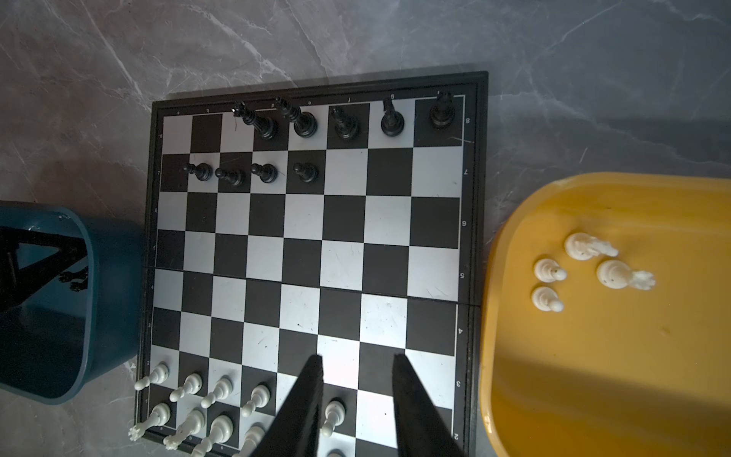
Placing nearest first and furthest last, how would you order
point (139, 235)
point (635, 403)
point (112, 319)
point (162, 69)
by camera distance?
point (635, 403)
point (112, 319)
point (139, 235)
point (162, 69)

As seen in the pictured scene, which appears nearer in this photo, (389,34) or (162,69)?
(389,34)

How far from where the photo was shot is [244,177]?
0.769 ft

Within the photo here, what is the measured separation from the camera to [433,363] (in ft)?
0.620

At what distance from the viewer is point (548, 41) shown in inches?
7.69

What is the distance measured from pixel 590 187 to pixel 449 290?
0.100 meters

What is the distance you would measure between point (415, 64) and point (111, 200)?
1.201 ft

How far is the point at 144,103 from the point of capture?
0.296m

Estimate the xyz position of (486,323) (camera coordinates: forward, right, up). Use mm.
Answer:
(140, 71, -52)

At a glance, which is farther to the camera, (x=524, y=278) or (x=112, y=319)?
(x=112, y=319)

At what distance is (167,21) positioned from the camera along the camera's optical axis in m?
0.291

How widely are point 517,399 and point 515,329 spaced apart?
4.6 cm

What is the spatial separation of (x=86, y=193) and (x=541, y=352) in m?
0.499

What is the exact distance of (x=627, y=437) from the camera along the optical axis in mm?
171

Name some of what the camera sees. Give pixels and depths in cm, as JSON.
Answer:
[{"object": "yellow tray", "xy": [593, 356], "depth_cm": 17.8}, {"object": "board", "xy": [312, 245], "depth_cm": 21.6}]

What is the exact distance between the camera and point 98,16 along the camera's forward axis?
1.048 feet

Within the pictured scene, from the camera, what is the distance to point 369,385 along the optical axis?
200 mm

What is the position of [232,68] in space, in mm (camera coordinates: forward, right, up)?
(267, -130, 149)
